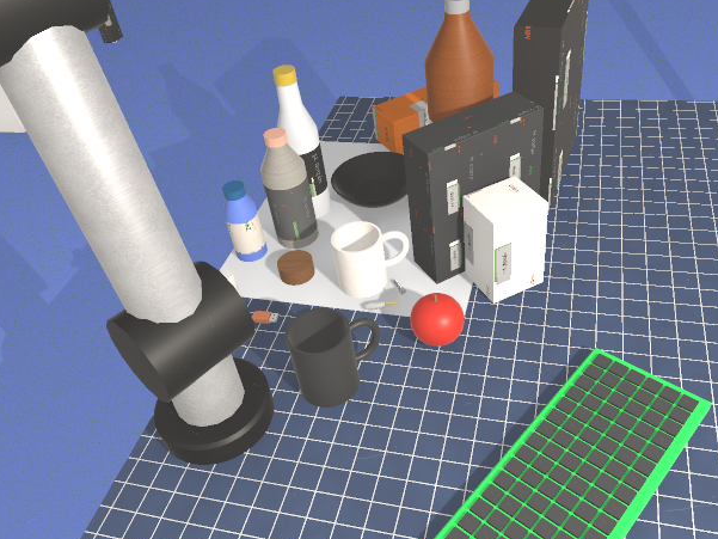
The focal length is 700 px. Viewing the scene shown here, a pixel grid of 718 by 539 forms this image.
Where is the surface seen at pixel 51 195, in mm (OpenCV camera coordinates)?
(-1088, -262, 2461)

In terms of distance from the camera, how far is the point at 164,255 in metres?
0.627

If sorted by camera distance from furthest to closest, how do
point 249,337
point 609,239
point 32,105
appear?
1. point 609,239
2. point 249,337
3. point 32,105

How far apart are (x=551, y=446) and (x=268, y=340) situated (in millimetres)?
371

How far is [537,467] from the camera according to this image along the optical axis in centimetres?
68.1

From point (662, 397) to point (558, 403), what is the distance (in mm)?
106

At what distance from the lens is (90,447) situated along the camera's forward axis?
1.595m

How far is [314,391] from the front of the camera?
2.542 ft

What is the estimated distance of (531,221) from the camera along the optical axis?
2.697ft

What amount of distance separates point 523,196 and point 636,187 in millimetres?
292

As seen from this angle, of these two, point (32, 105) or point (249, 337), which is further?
point (249, 337)

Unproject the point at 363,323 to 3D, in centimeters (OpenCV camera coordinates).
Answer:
(0.5, 6.0, 77.9)

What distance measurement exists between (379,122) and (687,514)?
0.765 metres

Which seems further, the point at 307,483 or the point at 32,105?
the point at 307,483

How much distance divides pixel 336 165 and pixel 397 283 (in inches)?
12.98

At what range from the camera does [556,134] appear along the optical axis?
941 mm

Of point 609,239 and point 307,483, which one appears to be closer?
point 307,483

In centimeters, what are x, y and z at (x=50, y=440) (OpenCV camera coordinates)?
(-72.1, 40.0, 162.5)

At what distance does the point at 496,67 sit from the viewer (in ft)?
9.098

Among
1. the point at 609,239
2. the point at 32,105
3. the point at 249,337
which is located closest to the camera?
the point at 32,105

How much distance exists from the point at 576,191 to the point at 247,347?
1.755ft

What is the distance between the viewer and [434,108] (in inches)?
36.00

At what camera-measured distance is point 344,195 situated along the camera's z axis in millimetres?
1075
